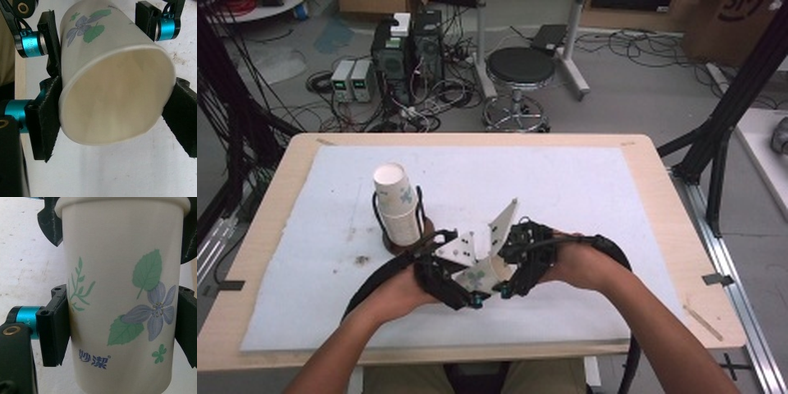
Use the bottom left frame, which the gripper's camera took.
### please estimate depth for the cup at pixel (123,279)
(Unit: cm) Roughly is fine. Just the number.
6

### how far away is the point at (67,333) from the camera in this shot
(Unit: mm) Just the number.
79

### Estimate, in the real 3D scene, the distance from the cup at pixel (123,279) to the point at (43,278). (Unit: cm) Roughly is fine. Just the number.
16

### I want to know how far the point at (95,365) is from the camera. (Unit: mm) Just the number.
71

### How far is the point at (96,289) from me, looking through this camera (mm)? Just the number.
64

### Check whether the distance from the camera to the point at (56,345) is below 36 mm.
no

